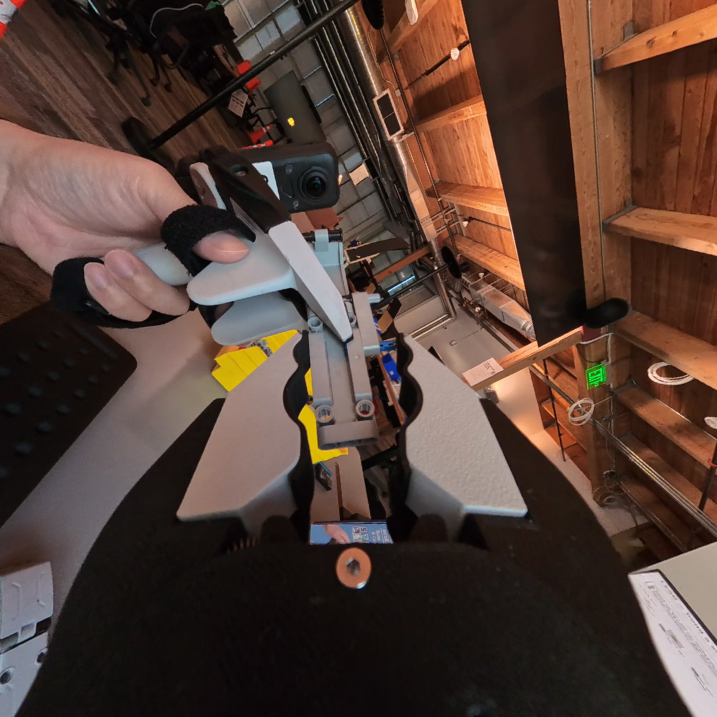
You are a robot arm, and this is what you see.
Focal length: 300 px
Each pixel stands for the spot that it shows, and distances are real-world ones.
Prompt: What is the distance between the spot at (x=9, y=162) and the spot at (x=418, y=44), measured point to point?
Response: 6838 mm

Prompt: How far away does the spot at (x=635, y=102) sit from the point where this was shot?
Response: 2343 mm

Prompt: how much further is the spot at (x=418, y=44) than the spot at (x=425, y=394) from the cam
Response: 4690 mm

Prompt: depth from camera for the spot at (x=160, y=391)
Response: 385 mm

Prompt: Report the depth value at the spot at (x=315, y=514).
Response: 571 mm

Prompt: Please report the distance between the lens and the spot at (x=311, y=541).
Response: 461 mm

Prompt: Find the depth of the spot at (x=9, y=162).
Response: 143 mm

